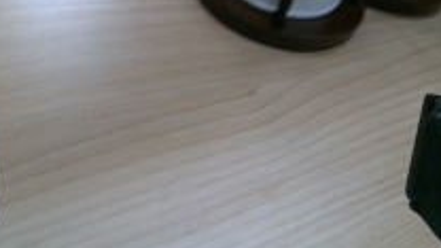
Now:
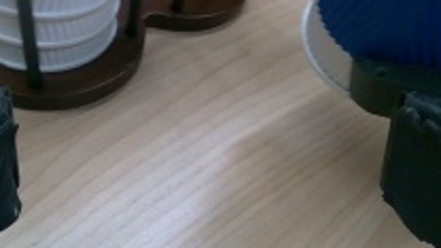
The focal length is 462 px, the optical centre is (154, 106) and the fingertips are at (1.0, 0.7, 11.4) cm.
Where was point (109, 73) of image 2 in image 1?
[338, 28]
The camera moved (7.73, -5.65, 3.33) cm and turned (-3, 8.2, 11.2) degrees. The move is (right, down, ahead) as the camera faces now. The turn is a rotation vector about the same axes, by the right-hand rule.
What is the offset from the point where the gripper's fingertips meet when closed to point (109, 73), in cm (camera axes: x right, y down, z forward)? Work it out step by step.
Match in image 1: (338, 28)
Lens distortion: small
Without the rotation = (338, 28) rotated by (3, -8.2, -11.2) degrees = (247, -20)
Parallax in x = 247 − 109 = 138 px
Pixels from centre = 247 − 154 = 93 px
Depth = (focal length × move right − pixels from centre × move ahead) / parallax = (462 × 7.73 − 93 × 3.33) / 138 = (3571.26 − 309.69) / 138 = 3261.57 / 138 = 23.6 cm
Right of the camera = (x − centre x) × depth / focal length = (109 − 154) × 23.6 / 462 = -2.3 cm
Down from the camera = (y − centre y) × depth / focal length = (73 − 106) × 23.6 / 462 = -1.7 cm
From the fingertips = (right, down, depth) − fingertips = (-2.3, -1.7, 23.6) − (1.0, 0.7, 11.4) = (-3.3, -2.4, 12.2) cm
Would closing now pinch that exact spot? no
